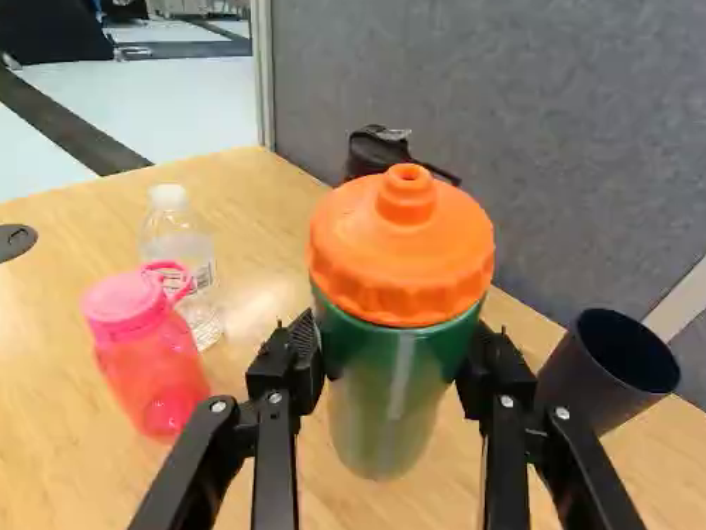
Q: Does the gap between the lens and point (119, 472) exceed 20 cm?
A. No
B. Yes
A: B
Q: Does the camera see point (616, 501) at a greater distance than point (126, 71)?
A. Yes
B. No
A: B
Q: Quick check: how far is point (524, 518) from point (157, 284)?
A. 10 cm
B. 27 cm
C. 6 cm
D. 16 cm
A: B
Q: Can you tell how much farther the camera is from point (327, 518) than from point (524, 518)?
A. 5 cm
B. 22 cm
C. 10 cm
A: B
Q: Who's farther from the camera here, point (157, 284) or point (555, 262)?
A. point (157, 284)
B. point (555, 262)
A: B
